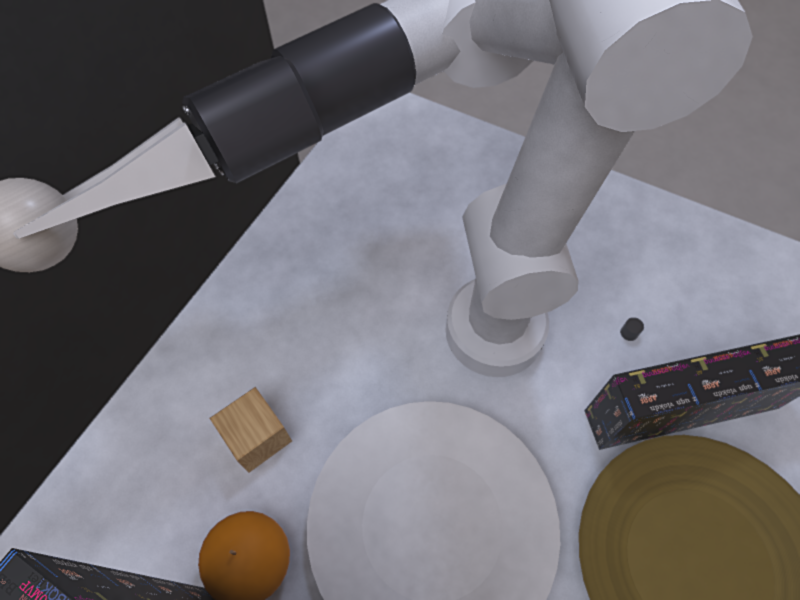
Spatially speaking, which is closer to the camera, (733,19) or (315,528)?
(733,19)

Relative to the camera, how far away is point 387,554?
502mm

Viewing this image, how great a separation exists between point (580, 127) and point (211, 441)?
16.41 inches

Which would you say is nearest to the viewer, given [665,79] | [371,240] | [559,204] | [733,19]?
[733,19]

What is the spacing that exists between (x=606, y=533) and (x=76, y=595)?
404 millimetres

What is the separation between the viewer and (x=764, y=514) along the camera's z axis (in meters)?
0.510

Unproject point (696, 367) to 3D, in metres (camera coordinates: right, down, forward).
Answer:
(0.238, 0.054, 0.485)

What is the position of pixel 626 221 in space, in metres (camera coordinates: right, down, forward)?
(0.250, -0.087, 0.667)

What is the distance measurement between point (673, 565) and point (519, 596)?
133mm

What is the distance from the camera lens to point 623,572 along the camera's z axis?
1.615 ft

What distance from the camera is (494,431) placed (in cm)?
53.8

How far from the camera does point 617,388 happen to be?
482mm

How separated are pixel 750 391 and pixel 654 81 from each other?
305mm

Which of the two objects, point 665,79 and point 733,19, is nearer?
point 733,19

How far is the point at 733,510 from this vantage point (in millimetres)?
517

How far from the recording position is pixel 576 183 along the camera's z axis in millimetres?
361

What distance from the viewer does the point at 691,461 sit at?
0.528m
